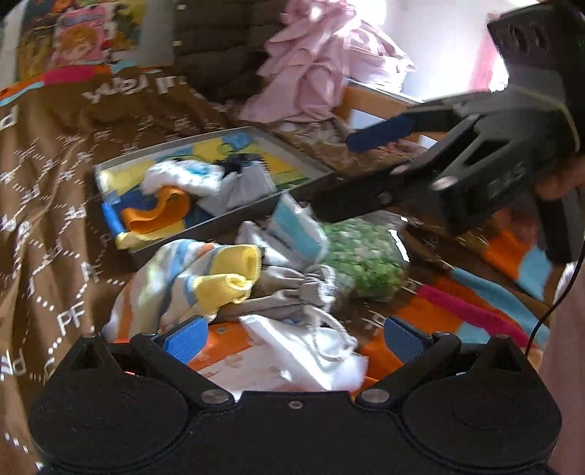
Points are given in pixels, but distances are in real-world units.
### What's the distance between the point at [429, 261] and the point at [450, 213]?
roughly 31.2 centimetres

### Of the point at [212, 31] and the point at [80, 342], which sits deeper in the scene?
the point at [212, 31]

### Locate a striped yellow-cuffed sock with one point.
[205, 281]

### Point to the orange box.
not visible

